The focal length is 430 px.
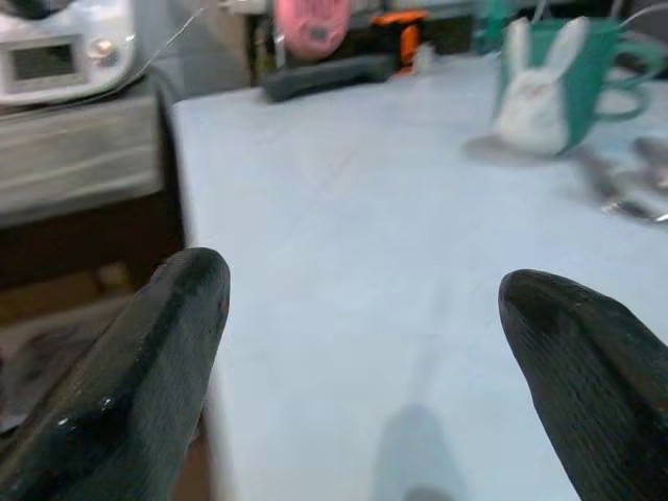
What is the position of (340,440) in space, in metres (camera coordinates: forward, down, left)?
(0.151, 0.069, -0.002)

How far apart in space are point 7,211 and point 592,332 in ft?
1.454

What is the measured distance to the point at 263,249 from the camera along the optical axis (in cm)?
26.9

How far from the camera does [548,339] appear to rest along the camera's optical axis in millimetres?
80

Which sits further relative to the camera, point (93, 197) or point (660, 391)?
point (93, 197)

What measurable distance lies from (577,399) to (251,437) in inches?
4.71

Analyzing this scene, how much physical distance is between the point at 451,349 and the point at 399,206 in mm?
140

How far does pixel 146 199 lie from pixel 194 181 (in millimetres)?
53

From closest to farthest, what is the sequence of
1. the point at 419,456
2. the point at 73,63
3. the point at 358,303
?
the point at 419,456 → the point at 358,303 → the point at 73,63

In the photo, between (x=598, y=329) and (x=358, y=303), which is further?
(x=358, y=303)

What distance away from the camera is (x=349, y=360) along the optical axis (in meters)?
0.184

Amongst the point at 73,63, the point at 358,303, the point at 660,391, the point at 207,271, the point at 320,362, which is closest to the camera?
the point at 660,391

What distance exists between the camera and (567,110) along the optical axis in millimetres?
309

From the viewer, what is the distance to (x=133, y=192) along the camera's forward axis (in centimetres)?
38.8

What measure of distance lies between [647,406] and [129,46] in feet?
2.652

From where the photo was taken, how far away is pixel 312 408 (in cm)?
16.4

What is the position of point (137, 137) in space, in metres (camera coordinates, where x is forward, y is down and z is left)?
(0.510, -0.134, 0.240)

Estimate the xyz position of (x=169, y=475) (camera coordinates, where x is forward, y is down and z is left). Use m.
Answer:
(0.070, 0.038, 0.028)

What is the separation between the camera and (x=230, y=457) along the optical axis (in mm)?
152

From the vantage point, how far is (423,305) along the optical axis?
0.211 meters

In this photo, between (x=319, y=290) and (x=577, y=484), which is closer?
(x=577, y=484)

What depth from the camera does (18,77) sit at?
2.119 ft

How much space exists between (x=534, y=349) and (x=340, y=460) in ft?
0.288
